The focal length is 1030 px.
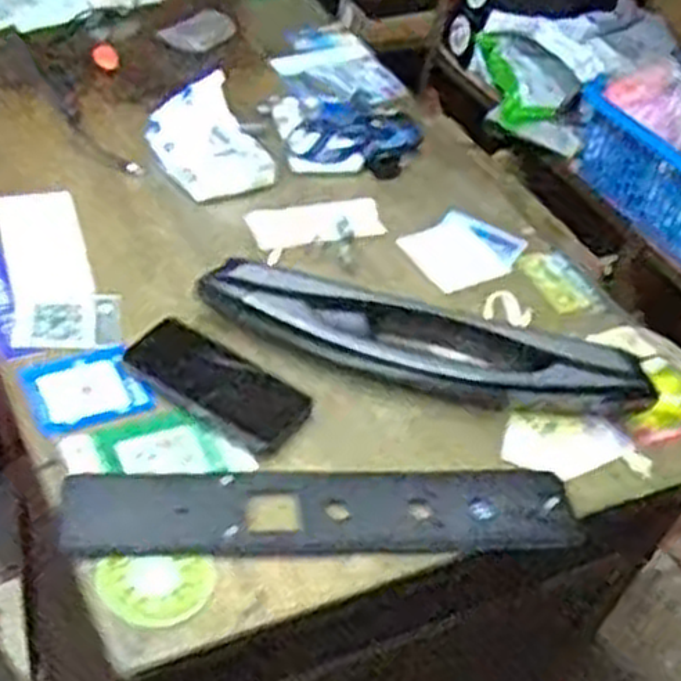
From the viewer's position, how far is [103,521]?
30.80 inches

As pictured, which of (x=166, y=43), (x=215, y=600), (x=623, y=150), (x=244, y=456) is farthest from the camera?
(x=623, y=150)

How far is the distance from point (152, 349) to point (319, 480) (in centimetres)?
20.7

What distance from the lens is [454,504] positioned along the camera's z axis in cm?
85.8

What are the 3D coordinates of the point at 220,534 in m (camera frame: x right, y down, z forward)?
(-0.093, 0.151, 0.792)

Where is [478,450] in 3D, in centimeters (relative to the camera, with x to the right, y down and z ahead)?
(11.7, 9.6, 90.9)

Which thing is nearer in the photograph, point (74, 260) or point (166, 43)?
point (74, 260)

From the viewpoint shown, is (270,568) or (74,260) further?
(74,260)

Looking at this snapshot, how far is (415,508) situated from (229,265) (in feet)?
0.913

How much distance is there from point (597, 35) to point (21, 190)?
1445mm

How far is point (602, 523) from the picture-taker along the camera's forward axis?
35.28 inches

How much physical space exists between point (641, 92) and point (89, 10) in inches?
38.62

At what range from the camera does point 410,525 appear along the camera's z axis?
0.832 metres

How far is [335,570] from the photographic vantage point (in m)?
0.793

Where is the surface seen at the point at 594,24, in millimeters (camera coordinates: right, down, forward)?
(503, -633, 2176)

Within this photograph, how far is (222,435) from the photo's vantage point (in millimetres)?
871

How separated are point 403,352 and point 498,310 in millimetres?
102

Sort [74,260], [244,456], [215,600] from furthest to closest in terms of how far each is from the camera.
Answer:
[74,260] > [244,456] > [215,600]

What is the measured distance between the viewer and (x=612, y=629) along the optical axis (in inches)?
75.45

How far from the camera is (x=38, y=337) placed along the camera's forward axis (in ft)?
3.068

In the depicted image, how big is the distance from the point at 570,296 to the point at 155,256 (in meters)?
0.431

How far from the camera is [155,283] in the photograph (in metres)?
1.008
